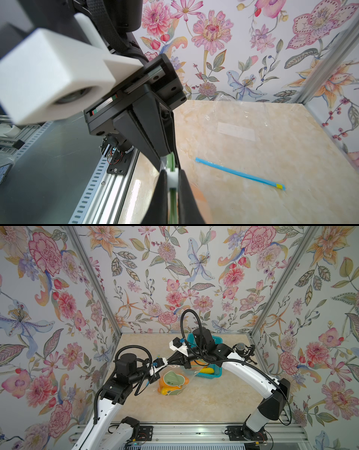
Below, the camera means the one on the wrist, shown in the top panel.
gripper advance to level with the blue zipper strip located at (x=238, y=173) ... 8 inches.
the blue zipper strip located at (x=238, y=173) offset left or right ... Right by 8 inches.
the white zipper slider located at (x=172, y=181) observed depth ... 3 inches.
